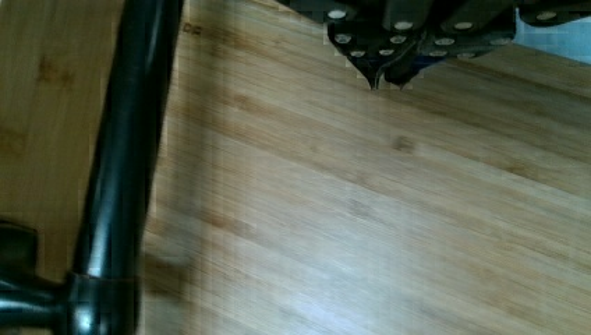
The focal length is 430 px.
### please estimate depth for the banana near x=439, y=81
No banana in view, so I can't say.

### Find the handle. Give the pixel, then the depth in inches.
x=119, y=182, 6.1 inches

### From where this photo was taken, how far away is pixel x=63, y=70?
7.8 inches

